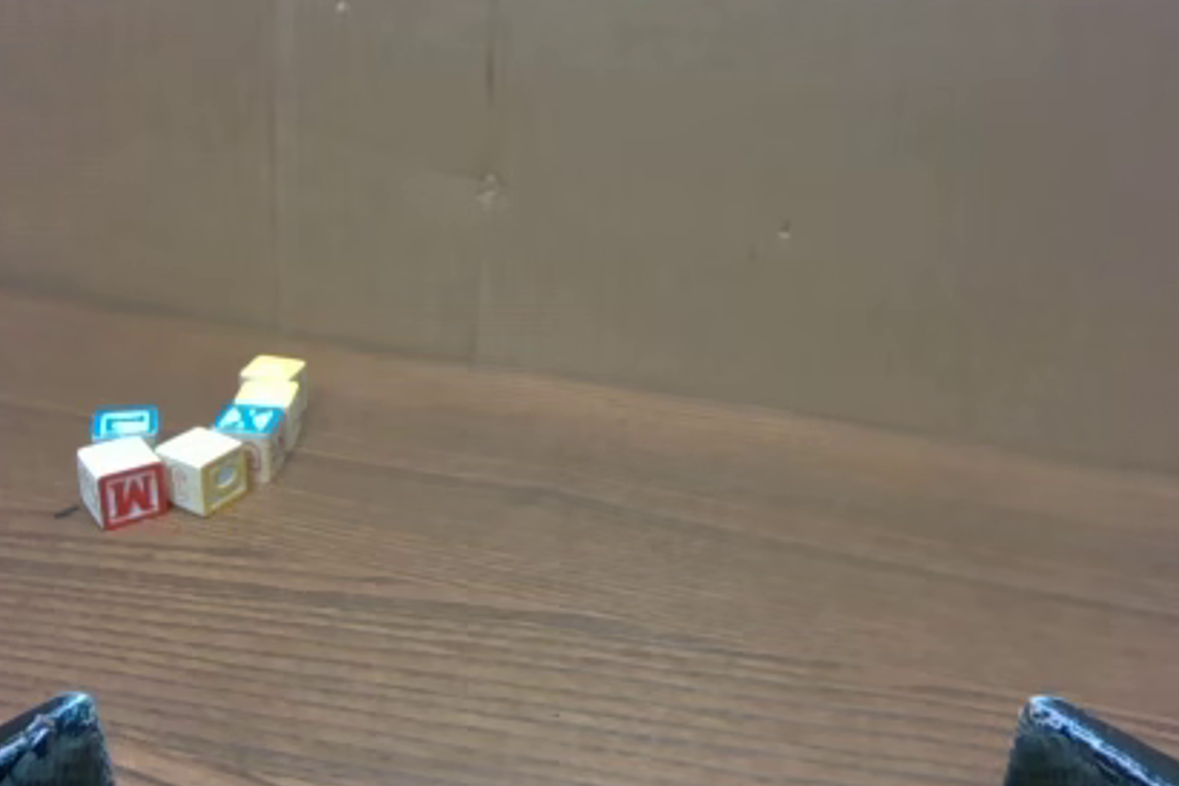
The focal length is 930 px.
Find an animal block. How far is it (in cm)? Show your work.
Position in the image: (205, 457)
Edges: (187, 432), (223, 503)
Apparent size = sqrt((223 - 187)**2 + (503 - 432)**2) = 80 px
Real size ~ 4.0 cm
Distance from the camera = focal length * real size / apparent size = 930 * 4.0 / 80 = 46.5 cm
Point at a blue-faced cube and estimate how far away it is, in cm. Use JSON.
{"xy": [121, 423], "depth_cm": 46.7}
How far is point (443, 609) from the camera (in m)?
0.41
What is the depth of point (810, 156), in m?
0.56
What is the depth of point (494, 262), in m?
0.62
